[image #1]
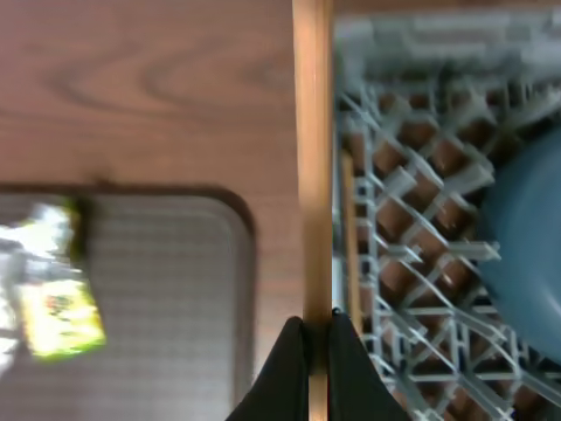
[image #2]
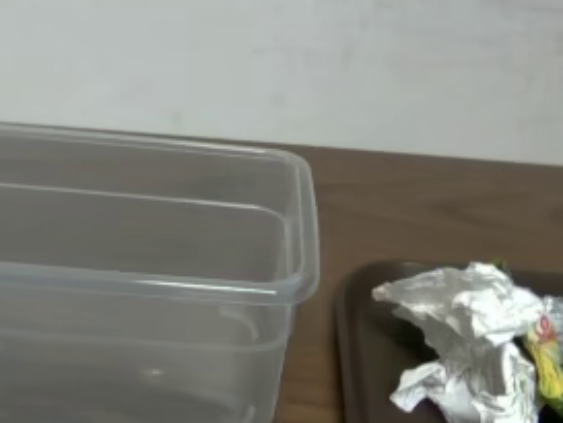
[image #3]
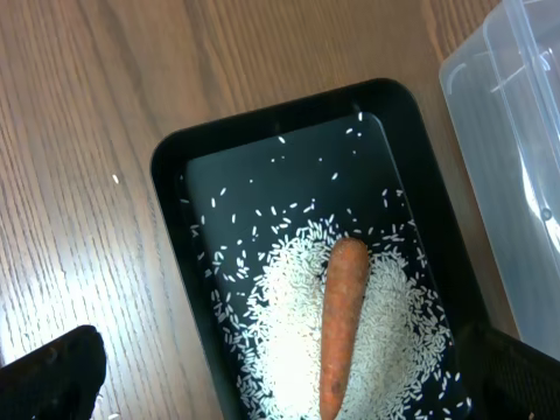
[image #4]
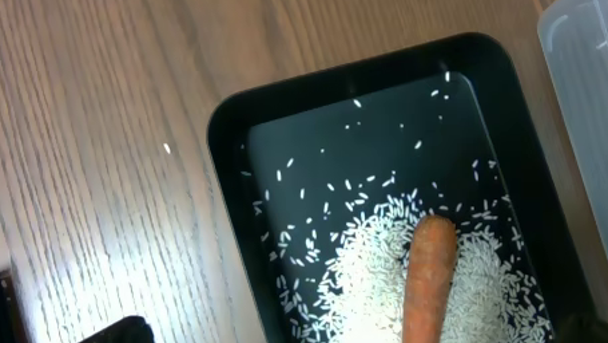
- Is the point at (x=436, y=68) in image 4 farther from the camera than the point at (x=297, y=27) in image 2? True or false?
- False.
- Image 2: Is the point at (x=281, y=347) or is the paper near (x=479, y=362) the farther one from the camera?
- The paper near (x=479, y=362).
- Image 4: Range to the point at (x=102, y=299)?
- Roughly 27.1 cm.
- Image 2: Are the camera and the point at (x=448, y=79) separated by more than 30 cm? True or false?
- True.
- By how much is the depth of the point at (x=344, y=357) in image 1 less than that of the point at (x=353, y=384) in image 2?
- 27.3 cm.
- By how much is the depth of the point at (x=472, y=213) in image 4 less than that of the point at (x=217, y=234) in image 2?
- 9.2 cm.
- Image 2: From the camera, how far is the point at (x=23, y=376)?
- Roughly 27.1 cm.
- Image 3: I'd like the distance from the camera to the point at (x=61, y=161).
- Roughly 26.7 cm.
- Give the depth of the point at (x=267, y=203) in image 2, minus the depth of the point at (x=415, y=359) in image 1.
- 4.8 cm.
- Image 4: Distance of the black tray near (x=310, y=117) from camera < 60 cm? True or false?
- True.
